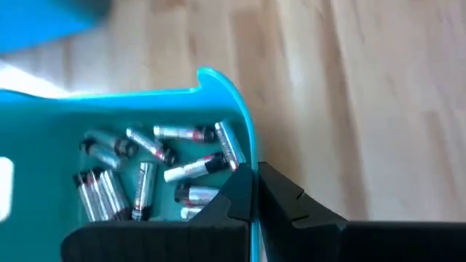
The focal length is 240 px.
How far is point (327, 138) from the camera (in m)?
0.19
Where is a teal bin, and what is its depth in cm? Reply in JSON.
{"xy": [46, 124], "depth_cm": 19.8}
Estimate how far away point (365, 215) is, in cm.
17.4
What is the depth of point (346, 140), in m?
0.18
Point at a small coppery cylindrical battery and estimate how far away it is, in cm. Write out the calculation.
Position in the image: (162, 152)
Edges: (126, 130), (175, 161)
Apparent size = √((175 − 126)² + (161 − 130)²) = 58 px
True size ≈ 5.3 cm
Distance = focal length × true size / apparent size = 240 × 5.3 / 58 = 21.9 cm
